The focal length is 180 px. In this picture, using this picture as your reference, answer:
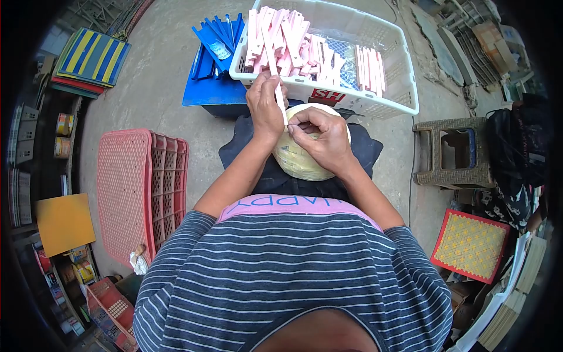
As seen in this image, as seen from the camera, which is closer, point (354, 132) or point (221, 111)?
point (354, 132)

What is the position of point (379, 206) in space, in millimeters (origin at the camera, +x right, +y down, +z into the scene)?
(167, 45, 281)

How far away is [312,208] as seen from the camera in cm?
22.1

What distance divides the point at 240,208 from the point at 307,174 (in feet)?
0.542

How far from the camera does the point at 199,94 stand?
1.629 ft

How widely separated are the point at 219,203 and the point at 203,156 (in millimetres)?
607

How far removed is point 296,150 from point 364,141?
0.638 feet

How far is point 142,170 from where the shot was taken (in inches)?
19.50

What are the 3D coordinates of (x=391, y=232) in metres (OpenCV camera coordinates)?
(0.191, 0.093, 0.271)

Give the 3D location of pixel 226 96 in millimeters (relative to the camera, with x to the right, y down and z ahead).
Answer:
(-179, -259, 495)

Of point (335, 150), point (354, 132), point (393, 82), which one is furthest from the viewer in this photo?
point (393, 82)

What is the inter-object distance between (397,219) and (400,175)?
2.299ft

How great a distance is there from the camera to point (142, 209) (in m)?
0.500

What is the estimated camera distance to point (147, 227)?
1.673ft

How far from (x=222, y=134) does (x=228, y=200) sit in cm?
60.4

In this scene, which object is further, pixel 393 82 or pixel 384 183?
pixel 384 183

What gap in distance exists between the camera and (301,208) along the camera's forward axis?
220mm

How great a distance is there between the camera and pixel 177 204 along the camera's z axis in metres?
0.729

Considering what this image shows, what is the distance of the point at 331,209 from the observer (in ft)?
0.712

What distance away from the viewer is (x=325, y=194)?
0.395m

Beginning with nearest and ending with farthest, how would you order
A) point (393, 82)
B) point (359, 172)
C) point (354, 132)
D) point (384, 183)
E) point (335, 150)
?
point (335, 150) → point (359, 172) → point (354, 132) → point (393, 82) → point (384, 183)

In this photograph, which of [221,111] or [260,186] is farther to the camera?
[221,111]

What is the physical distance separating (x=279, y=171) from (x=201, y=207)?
18.7 cm
